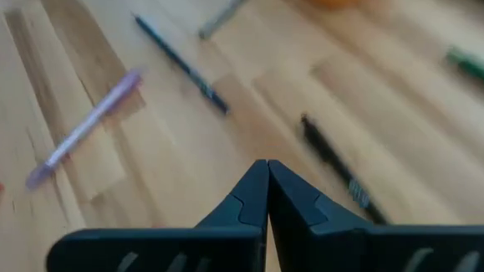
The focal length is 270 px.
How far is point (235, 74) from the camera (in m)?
0.253
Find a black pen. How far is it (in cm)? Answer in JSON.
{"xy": [197, 79], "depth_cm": 25.5}
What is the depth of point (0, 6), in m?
0.329
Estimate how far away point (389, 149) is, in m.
0.210
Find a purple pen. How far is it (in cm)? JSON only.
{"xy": [128, 83], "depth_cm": 25.9}
